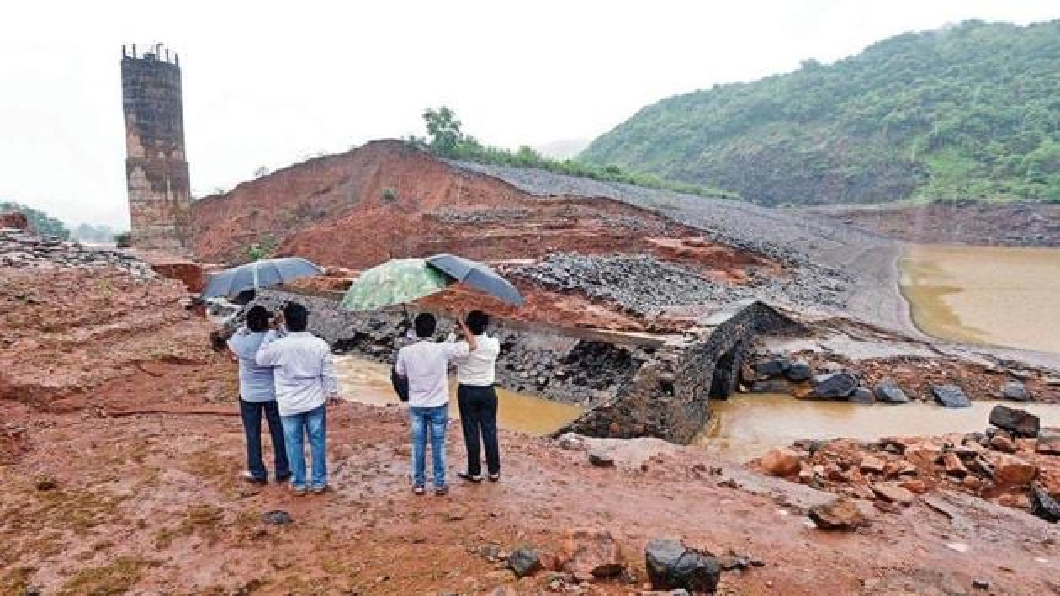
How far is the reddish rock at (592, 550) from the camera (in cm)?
387.5
